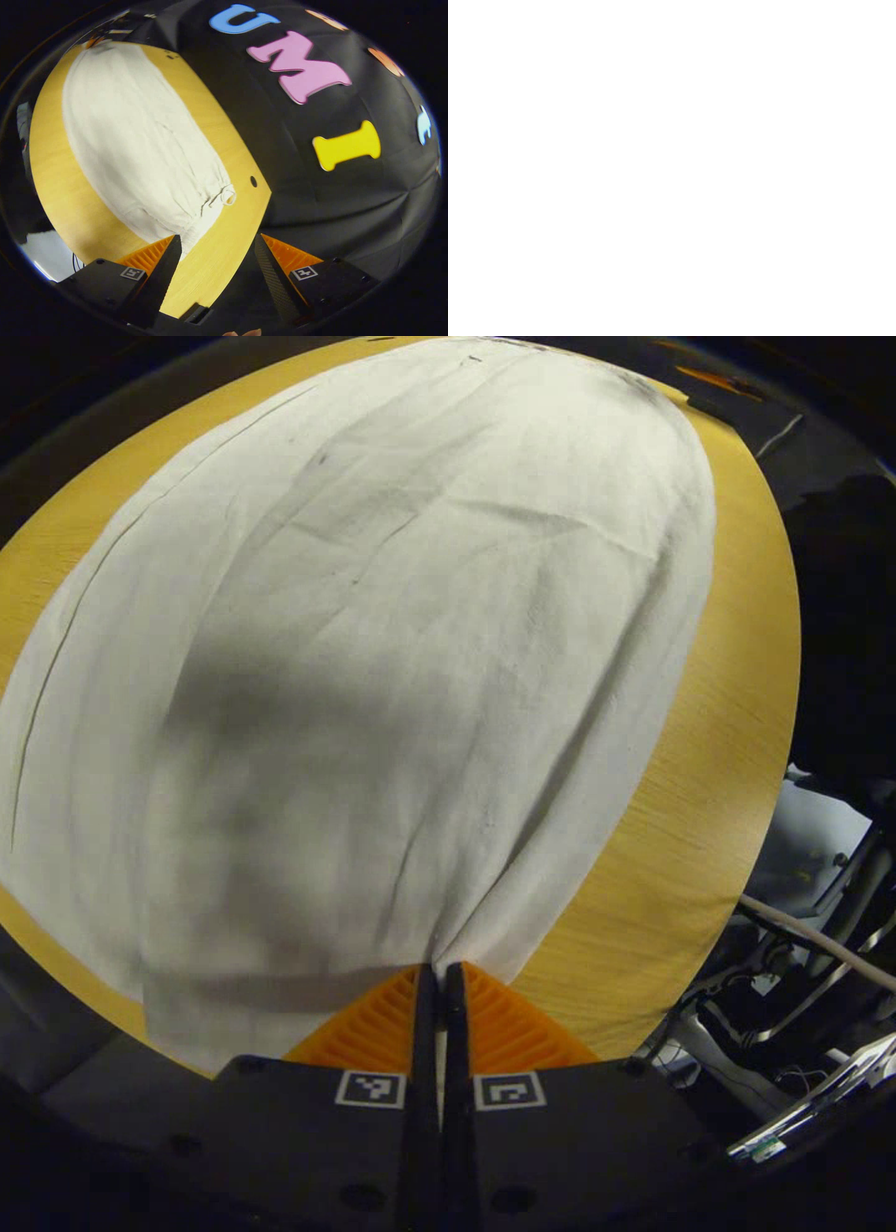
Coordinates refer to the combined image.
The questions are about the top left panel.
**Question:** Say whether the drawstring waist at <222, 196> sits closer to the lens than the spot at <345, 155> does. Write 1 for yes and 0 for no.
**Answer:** 1

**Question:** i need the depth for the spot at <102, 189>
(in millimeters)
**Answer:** 167 mm.

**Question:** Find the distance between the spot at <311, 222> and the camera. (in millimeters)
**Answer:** 626 mm.

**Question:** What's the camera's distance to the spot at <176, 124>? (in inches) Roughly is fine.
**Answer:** 14 in.

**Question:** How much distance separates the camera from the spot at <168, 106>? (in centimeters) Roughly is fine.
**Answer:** 37 cm.

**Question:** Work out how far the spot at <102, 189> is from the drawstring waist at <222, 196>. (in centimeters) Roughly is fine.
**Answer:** 27 cm.

